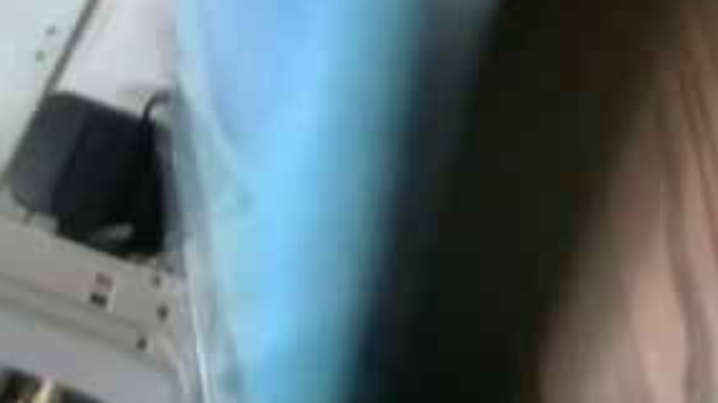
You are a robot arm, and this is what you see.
1. Estimate how far point (709, 96) lies from point (51, 109) in the physical scene.
Roughly 2232mm in a straight line.
2. Could you estimate how much farther point (694, 177) is from the camera than point (107, 306)?
Approximately 82mm.
3. Next, the distance between point (648, 275) and point (107, 306).
~255mm
4. What depth does the camera see point (585, 374) at?
Estimated at 431mm.
5. Point (709, 96) vs point (51, 109): is the first one nearer the camera? Yes or no?
yes
6. Point (648, 275) is it farther from camera than point (165, 333)? Yes or no?
yes
7. what's the real distance point (585, 374) to point (165, 333)
My estimate is 209mm.
